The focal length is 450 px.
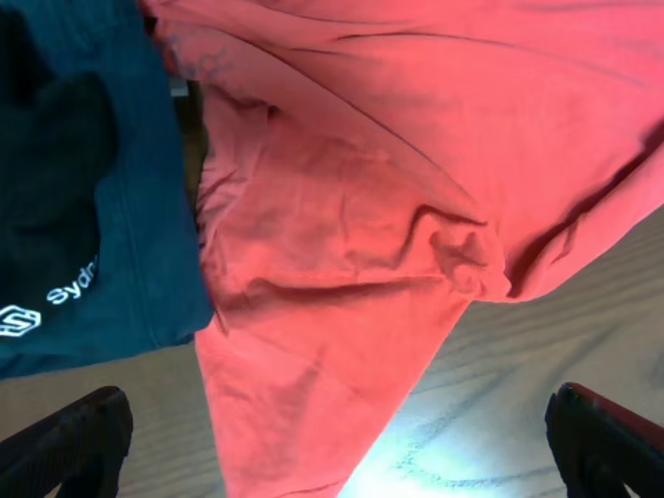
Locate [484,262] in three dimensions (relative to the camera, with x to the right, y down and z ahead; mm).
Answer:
(109, 9, 316)

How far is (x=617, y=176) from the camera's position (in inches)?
12.93

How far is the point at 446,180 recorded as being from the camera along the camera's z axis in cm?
32.4

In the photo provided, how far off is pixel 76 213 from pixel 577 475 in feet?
0.85

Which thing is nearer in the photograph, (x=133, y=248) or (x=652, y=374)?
(x=133, y=248)

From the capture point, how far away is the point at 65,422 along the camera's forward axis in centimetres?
7.5

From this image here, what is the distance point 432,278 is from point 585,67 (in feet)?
0.67

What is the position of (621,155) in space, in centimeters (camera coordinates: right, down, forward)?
(21.7, -7.0, 32.9)

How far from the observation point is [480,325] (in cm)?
31.9

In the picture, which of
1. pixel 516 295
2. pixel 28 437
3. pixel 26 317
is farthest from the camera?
pixel 516 295

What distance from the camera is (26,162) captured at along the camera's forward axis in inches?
9.25

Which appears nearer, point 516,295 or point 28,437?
point 28,437

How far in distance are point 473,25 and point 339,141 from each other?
139mm

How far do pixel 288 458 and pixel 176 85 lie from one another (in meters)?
0.27

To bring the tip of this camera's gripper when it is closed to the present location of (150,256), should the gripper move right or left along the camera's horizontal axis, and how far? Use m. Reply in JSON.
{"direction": "left", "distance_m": 0.105}

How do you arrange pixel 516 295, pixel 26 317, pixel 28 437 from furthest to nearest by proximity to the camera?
pixel 516 295
pixel 26 317
pixel 28 437

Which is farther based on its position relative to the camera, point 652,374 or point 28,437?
point 652,374

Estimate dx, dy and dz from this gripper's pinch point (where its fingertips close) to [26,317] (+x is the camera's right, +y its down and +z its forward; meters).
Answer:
(-0.163, 0.003, 0.145)

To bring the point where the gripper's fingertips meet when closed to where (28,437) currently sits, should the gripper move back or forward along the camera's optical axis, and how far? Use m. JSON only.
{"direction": "back", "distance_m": 0.026}

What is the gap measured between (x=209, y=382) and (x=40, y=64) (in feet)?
0.74

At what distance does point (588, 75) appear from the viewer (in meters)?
0.34

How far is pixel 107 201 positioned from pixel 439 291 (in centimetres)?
22.0

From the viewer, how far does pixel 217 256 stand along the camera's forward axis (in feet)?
1.06

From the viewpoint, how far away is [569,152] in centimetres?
33.0

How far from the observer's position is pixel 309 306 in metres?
0.31

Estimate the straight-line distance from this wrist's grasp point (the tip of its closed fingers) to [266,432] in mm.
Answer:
233

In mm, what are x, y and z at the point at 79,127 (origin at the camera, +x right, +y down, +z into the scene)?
(-136, -65, 244)
